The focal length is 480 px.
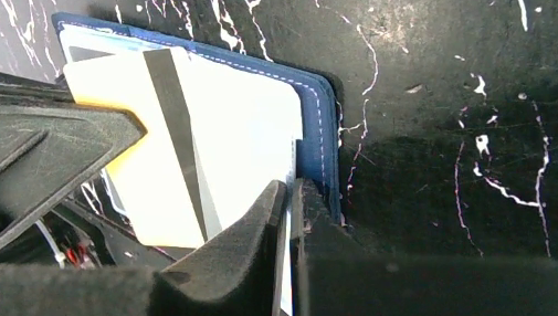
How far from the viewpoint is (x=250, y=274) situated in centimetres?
8.0

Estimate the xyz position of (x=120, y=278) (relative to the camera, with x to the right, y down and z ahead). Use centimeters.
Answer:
(-1.2, 0.9, 3.7)

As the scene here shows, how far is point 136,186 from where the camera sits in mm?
201

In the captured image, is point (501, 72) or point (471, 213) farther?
point (471, 213)

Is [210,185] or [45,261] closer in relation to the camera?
[210,185]

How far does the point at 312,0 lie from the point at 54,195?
131 mm

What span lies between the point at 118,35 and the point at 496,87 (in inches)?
5.89

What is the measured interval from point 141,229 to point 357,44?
0.14 meters

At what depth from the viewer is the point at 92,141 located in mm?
188

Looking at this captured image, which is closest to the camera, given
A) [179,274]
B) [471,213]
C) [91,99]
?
[179,274]

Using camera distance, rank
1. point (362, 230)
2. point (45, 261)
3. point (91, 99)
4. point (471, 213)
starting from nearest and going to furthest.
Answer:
point (471, 213), point (362, 230), point (91, 99), point (45, 261)

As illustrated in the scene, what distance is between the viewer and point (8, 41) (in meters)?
0.32

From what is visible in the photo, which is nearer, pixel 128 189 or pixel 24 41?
pixel 128 189

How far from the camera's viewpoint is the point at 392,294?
0.03 m

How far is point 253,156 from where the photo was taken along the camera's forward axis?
0.532 ft

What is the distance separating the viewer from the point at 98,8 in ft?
0.68

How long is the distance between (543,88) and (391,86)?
0.115 feet

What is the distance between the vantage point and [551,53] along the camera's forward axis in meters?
0.08

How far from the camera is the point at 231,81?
15.4cm

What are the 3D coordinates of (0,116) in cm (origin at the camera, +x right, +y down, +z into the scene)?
(-10.3, -1.6, 18.5)

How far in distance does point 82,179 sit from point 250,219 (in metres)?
0.11

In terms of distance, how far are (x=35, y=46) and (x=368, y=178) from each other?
0.23 m

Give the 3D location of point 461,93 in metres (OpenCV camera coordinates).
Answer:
(0.040, -0.014, 0.101)
